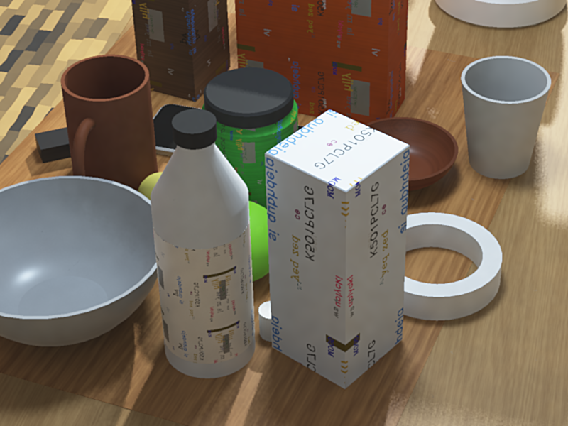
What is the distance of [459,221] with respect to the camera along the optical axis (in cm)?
117.0

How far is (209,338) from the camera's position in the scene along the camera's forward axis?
40.95 inches

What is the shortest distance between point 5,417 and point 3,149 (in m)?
1.474

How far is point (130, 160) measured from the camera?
120.1 centimetres

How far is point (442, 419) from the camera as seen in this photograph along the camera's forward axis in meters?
1.026

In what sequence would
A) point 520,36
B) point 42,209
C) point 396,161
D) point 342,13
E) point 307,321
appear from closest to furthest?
point 396,161
point 307,321
point 42,209
point 342,13
point 520,36

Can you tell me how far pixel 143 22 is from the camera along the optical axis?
1.336 meters

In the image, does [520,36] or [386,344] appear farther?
[520,36]

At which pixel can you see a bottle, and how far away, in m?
(203, 253), 0.992 m

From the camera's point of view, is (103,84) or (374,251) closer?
(374,251)

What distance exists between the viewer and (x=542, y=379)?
1057 millimetres

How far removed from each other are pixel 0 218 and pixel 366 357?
31.9 cm

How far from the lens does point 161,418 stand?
103.3 centimetres

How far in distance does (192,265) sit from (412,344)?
0.640 feet

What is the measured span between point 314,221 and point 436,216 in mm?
221

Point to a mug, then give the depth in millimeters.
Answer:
[110, 123], 1173 millimeters

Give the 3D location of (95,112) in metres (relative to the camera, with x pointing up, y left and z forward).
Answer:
(0.082, 0.153, 1.166)

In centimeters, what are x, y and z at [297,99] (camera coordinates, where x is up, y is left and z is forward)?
(10.5, -1.3, 133.5)

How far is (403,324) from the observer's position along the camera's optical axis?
1107 mm
